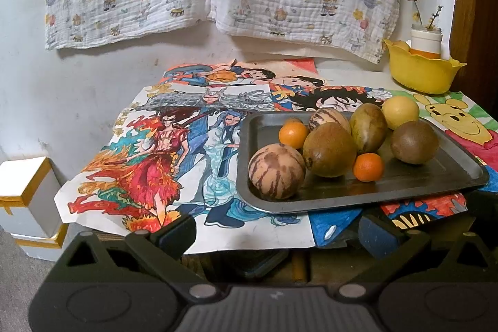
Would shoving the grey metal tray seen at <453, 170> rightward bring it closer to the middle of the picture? no
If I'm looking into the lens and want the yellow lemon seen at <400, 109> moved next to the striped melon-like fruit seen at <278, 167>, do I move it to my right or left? right
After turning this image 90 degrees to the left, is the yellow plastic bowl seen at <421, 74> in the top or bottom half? top
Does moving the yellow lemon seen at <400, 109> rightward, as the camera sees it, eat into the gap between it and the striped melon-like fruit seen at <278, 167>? no
